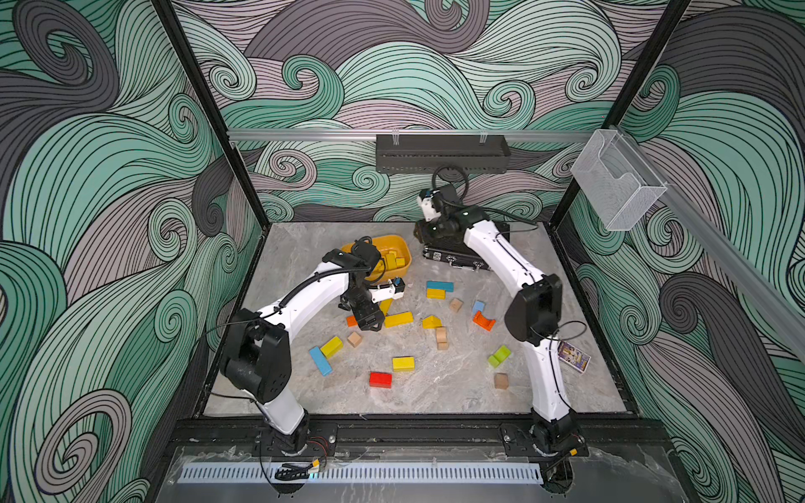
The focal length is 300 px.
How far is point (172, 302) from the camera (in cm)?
76.7
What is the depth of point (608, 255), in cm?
97.8
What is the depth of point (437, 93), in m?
0.887
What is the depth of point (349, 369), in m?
0.867
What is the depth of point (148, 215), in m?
0.690
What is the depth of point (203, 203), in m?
0.891
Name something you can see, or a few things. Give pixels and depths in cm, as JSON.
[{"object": "yellow block near red", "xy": [401, 364], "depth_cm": 85.5}, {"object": "white cable duct", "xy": [256, 471], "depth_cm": 71.3}, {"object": "green arch block", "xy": [503, 353], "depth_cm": 86.9}]
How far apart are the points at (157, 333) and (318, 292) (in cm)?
47.3
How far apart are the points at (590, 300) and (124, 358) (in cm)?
131.0
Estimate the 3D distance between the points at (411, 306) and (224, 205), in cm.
69.8
